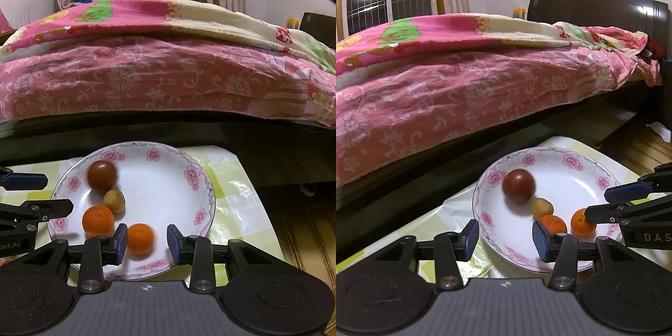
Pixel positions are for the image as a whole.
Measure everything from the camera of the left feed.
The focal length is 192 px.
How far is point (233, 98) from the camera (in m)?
0.241
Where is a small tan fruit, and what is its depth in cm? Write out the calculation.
Location: (114, 200)
Endpoints: (106, 192), (124, 210)
Apparent size = √((124 − 106)² + (210 − 192)²) = 25 px
Physical size ≈ 2.7 cm
Depth = focal length × physical size / apparent size = 192 × 2.7 / 25 = 20.7 cm
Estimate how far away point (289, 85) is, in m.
0.216
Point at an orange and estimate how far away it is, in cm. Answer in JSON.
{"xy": [140, 237], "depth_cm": 16.9}
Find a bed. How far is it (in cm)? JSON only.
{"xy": [147, 77], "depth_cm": 23.0}
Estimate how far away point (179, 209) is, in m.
0.209
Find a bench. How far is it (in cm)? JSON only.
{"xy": [237, 206], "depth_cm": 21.2}
